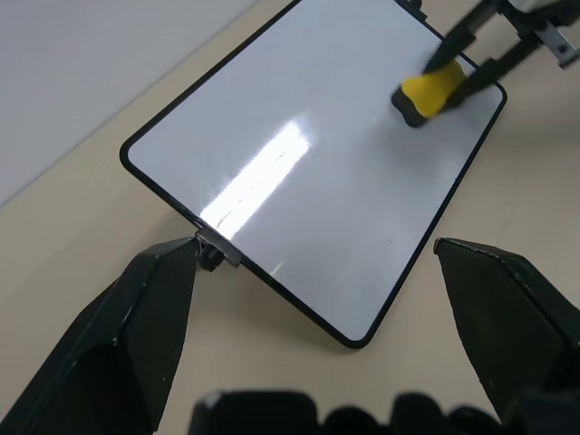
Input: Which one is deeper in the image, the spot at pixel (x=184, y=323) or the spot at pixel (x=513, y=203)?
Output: The spot at pixel (x=513, y=203)
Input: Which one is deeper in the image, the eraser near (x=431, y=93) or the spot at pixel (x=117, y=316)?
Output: The eraser near (x=431, y=93)
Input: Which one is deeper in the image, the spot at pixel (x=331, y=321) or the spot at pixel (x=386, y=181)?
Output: The spot at pixel (x=386, y=181)
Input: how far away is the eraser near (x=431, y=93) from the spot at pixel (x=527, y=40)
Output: 6.7cm
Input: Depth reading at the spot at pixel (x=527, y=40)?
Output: 23.6cm
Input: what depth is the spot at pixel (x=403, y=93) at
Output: 27.1cm
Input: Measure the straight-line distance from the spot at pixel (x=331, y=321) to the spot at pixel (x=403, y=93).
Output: 17.8cm
